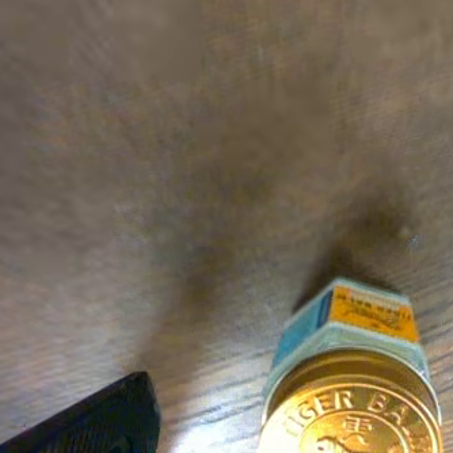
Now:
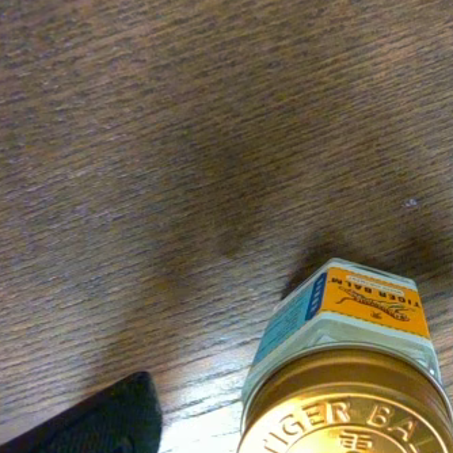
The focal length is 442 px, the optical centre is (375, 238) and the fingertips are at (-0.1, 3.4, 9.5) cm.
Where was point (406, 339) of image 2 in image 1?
[399, 344]
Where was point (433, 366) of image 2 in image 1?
[422, 367]
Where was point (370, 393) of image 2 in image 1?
[370, 383]
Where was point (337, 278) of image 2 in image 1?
[341, 295]
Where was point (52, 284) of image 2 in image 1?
[93, 302]
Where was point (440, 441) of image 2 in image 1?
[427, 425]
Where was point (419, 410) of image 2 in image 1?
[410, 398]
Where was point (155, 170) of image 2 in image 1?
[187, 204]
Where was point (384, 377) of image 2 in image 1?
[381, 371]
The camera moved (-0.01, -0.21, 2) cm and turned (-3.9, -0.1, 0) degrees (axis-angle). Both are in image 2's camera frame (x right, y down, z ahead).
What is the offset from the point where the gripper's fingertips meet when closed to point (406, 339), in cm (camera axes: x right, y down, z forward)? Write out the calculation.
Same point in image 1: (399, 344)
Lens distortion: small
Without the rotation = (399, 344) rotated by (3.9, 0.1, 0) degrees = (399, 313)
Parallax in y = 313 - 339 = -26 px
Pixels from centre = 313 - 238 = 75 px
Depth = (focal length × move down - pixels from centre × move ahead) / parallax = (442 × (-0.21) - 75 × 2) / (-26) = (-92.82 - 150) / (-26) = -242.82 / (-26) = 9.3 cm
Right of the camera = (x - centre x) × depth / focal length = (406 - 375) × 9.3 / 442 = 0.7 cm
Down from the camera = (y - centre y) × depth / focal length = (339 - 238) × 9.3 / 442 = 2.1 cm
Offset = (right, down, depth) - fingertips = (0.7, 2.1, 9.3) - (-0.1, 3.4, 9.5) = (0.8, -1.3, -0.2) cm
Between the fingers? maybe
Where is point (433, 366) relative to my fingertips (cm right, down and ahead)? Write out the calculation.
Same point in image 1: (422, 367)
Lens distortion: small
Without the rotation = (422, 367) rotated by (3.9, 0.1, 0) degrees = (422, 335)
Parallax in y = 335 - 366 = -31 px
Pixels from centre = 335 - 238 = 97 px
Depth = (focal length × move down - pixels from centre × move ahead) / parallax = (442 × (-0.21) - 97 × 2) / (-31) = (-92.82 - 194) / (-31) = -286.82 / (-31) = 9.3 cm
Right of the camera = (x - centre x) × depth / focal length = (433 - 375) × 9.3 / 442 = 1.2 cm
Down from the camera = (y - centre y) × depth / focal length = (366 - 238) × 9.3 / 442 = 2.7 cm
Offset = (right, down, depth) - fingertips = (1.2, 2.7, 9.3) - (-0.1, 3.4, 9.5) = (1.3, -0.7, -0.2) cm
Between the fingers? yes
